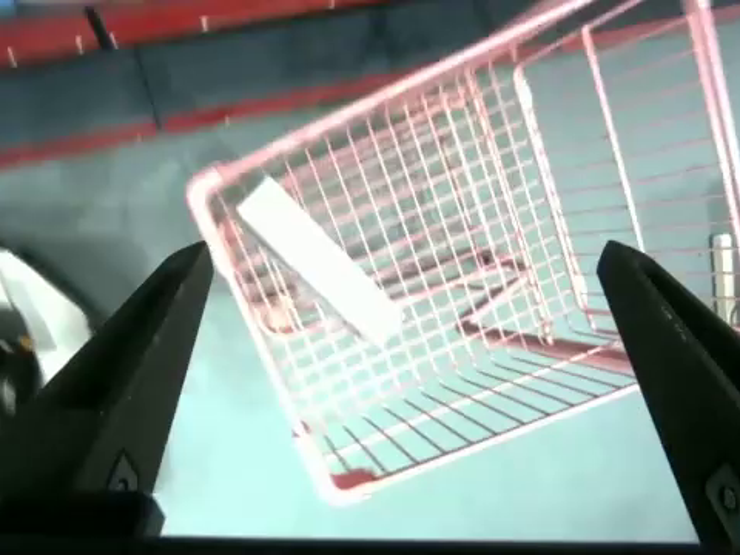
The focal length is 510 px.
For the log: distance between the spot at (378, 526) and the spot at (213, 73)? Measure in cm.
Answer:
~108 centimeters
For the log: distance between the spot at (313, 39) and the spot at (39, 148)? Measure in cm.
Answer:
~54 centimeters
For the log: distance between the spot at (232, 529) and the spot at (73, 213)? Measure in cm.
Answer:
~78 centimeters
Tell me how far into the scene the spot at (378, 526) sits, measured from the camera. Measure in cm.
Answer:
~124 centimeters
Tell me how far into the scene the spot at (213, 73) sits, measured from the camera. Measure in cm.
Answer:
~94 centimeters
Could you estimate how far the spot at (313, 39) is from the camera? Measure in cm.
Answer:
~97 centimeters
